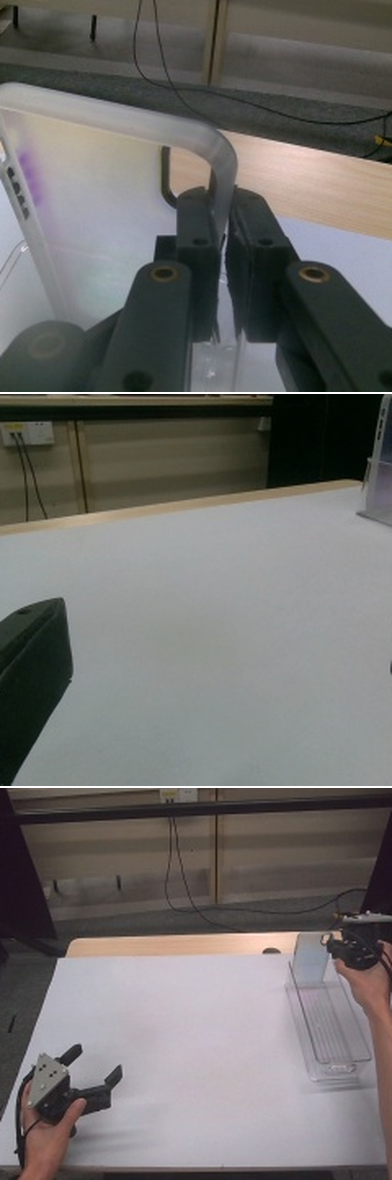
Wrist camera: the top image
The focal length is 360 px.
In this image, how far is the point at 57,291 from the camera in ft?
0.559

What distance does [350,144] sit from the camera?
1373 mm

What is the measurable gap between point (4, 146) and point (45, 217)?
3.9cm

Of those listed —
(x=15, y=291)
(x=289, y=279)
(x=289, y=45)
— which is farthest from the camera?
(x=289, y=45)

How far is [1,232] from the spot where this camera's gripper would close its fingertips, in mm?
181

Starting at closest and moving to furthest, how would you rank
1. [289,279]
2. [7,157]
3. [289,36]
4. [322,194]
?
[289,279] < [7,157] < [322,194] < [289,36]

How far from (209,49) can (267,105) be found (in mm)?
328

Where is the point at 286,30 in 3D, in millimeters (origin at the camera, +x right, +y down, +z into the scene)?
(313, -573, 1230)

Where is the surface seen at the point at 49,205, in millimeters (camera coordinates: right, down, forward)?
(-49, 3, 116)

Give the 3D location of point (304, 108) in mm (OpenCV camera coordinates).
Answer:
(449, -362, 1482)

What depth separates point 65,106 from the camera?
78 mm

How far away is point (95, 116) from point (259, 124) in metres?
1.380

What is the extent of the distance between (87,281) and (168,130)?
113 mm

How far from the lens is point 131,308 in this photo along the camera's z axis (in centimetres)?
6.1

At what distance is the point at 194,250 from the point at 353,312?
34mm

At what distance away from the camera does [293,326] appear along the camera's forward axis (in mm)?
72

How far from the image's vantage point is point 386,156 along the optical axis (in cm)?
134.2

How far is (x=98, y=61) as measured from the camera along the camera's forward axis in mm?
1596

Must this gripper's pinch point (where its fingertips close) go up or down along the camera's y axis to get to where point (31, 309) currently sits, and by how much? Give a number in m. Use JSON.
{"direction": "down", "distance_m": 0.057}

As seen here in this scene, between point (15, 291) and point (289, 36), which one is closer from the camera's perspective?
point (15, 291)

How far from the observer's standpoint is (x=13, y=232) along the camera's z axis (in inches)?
9.14

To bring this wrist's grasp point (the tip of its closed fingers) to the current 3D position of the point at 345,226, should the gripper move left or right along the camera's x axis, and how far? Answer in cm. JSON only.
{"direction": "right", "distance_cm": 11.3}

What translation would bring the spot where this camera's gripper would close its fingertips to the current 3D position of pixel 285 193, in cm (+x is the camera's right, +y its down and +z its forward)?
(6.9, -1.0, 18.7)

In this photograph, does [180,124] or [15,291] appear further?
[15,291]

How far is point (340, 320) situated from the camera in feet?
0.191

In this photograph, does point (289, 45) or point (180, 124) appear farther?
point (289, 45)

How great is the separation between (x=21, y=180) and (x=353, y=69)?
73.04 inches
